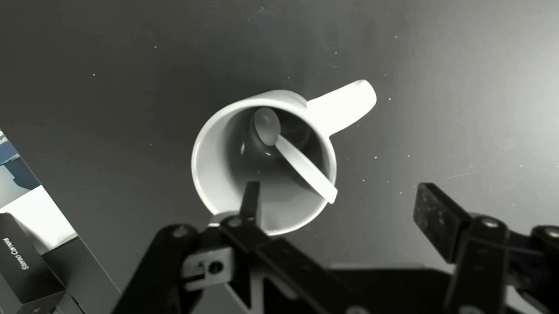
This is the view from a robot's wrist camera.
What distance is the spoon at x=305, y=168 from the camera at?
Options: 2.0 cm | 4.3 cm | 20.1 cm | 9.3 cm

20.1 cm

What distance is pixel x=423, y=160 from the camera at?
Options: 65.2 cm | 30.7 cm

30.7 cm

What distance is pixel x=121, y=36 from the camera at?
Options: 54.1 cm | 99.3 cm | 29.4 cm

29.4 cm

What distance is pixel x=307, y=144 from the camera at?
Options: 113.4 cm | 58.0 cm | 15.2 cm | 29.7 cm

29.7 cm

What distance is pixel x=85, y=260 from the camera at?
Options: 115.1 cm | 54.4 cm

54.4 cm

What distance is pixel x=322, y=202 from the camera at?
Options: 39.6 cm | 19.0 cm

19.0 cm

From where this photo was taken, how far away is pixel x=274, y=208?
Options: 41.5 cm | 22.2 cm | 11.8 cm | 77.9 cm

22.2 cm

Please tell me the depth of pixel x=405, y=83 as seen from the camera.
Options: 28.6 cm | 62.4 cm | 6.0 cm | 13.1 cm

28.6 cm

